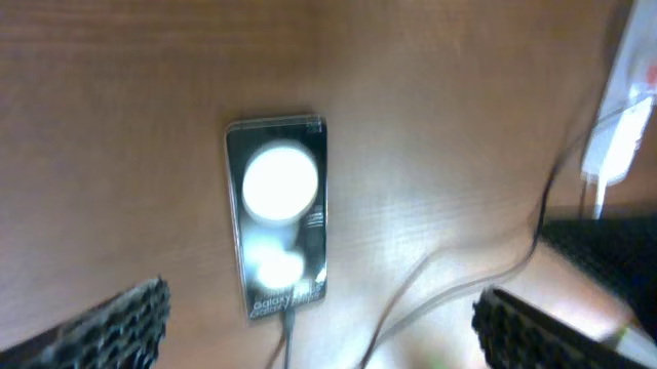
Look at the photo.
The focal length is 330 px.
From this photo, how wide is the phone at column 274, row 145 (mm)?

72

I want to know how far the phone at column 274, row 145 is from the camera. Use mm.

226

